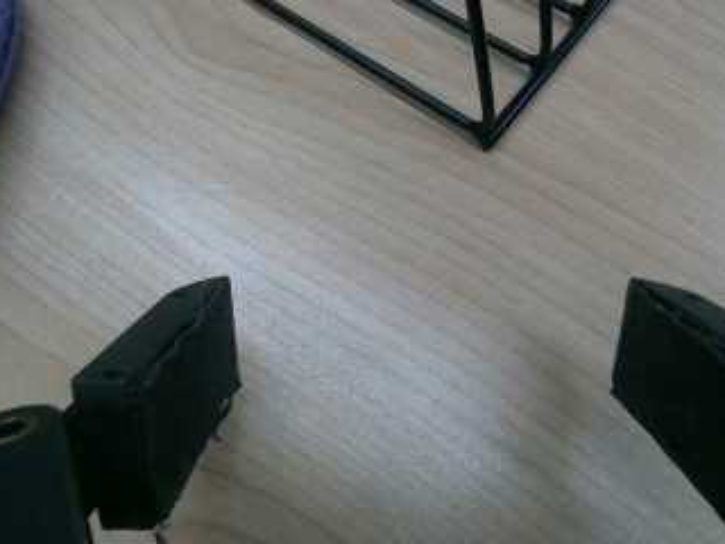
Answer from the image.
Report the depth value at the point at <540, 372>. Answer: Close to 112 millimeters.
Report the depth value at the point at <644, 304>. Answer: Close to 82 millimeters.
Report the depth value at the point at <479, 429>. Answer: Close to 106 millimeters.
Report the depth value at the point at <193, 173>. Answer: Close to 129 millimeters.
